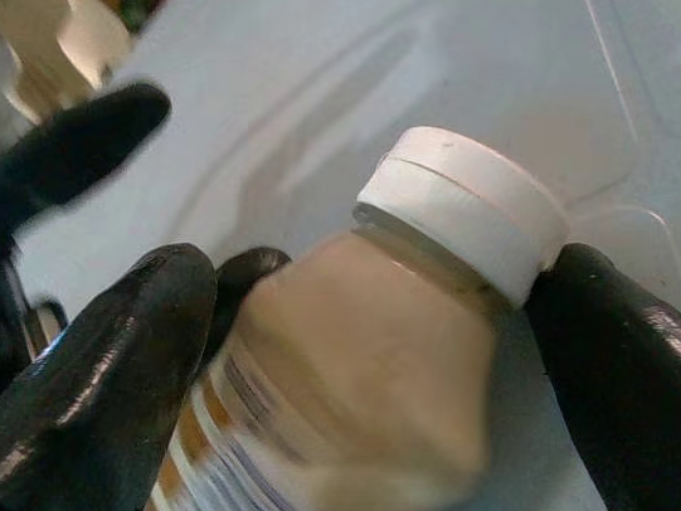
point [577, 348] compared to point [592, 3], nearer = point [577, 348]
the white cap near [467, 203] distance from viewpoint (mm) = 85
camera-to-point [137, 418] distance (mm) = 68
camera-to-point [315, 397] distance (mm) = 81
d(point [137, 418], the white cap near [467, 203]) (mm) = 60
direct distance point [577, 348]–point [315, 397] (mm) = 42
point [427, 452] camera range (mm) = 78
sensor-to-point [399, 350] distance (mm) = 82
